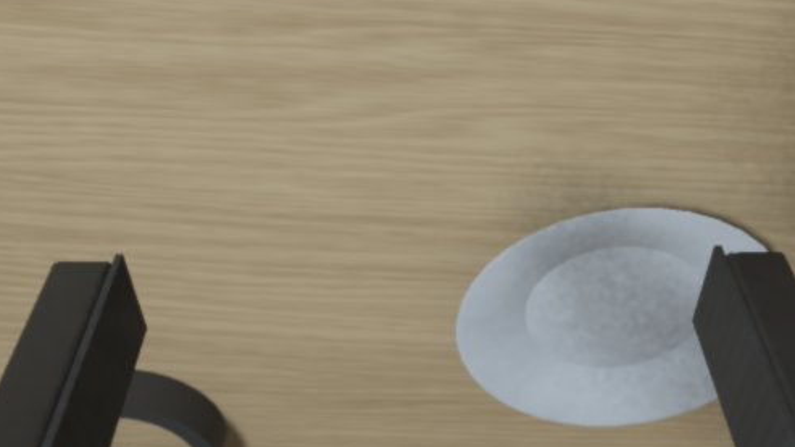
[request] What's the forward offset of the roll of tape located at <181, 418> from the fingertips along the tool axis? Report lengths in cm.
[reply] 18.3
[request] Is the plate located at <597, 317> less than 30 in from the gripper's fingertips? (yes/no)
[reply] Yes
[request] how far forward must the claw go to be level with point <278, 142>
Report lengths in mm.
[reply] 201
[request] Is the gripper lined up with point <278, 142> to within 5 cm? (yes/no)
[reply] No
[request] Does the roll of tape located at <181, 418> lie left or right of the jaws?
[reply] left
